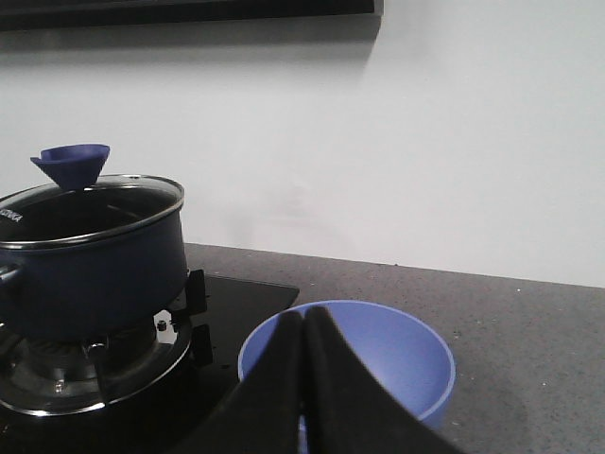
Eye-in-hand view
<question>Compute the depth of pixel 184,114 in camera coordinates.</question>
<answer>64.1 cm</answer>
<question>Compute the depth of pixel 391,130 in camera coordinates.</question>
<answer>55.9 cm</answer>
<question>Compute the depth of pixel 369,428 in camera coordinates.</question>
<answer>6.5 cm</answer>
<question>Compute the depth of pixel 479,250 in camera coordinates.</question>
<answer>57.6 cm</answer>
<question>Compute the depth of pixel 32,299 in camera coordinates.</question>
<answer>34.7 cm</answer>
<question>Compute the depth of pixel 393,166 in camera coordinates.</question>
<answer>57.3 cm</answer>
